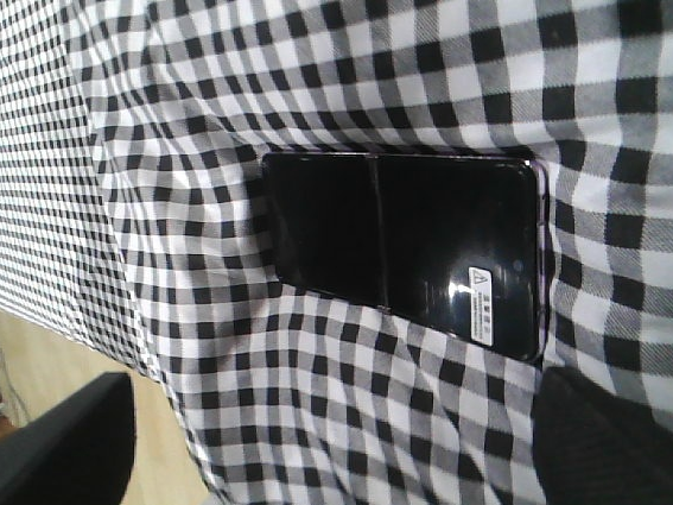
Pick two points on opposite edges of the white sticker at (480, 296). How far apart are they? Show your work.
Actual size ≈ 3.0 cm
Edge pixels: (480, 268), (482, 343)
Size in the image = √((482 − 480)² + (343 − 268)²) = 75 px
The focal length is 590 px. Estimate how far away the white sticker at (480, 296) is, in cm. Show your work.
Distance from the camera = focal length × actual size ÷ size in the image = 590 × 3.0 ÷ 75 = 23.6 cm
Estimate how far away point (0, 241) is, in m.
0.917
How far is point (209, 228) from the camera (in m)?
0.336
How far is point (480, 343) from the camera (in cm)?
23.2
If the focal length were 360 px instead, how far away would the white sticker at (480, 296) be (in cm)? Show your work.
Distance from the camera = focal length × actual size ÷ size in the image = 360 × 3.0 ÷ 75 = 14.4 cm
